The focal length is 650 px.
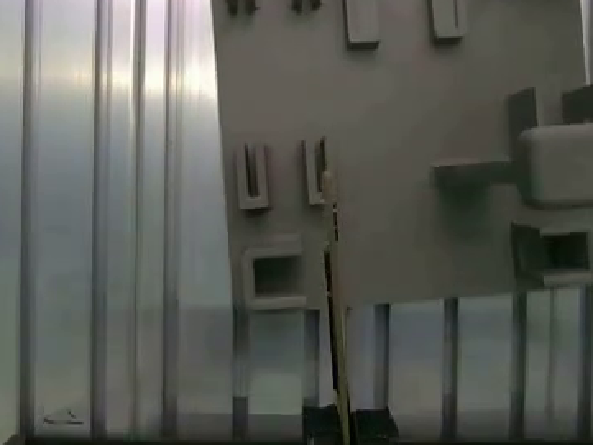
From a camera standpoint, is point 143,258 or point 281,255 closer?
point 281,255

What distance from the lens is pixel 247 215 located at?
1.183 ft

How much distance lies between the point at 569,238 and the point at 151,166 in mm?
228

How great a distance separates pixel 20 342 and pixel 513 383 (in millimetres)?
280

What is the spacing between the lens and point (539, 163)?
0.22 m

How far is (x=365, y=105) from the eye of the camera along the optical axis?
35.8 centimetres

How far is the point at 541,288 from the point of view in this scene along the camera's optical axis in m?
0.34

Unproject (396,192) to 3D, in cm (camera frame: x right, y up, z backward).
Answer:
(5.6, 1.7, -36.1)

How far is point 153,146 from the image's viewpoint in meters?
0.36

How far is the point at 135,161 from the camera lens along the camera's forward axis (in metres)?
0.36

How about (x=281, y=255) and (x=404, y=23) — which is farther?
(x=404, y=23)

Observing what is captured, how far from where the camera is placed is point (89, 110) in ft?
1.19

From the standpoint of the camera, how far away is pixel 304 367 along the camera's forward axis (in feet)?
1.22

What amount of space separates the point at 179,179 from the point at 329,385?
0.14m

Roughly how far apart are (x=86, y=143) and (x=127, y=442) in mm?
167

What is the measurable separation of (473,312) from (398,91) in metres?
0.13

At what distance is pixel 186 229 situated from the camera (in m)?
0.37

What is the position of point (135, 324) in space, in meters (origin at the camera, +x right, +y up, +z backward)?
(-0.090, -0.057, -0.369)

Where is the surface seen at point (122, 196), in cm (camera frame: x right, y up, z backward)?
(-9.7, 1.5, -36.5)

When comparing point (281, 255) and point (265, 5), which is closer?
point (281, 255)

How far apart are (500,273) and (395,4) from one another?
162 millimetres
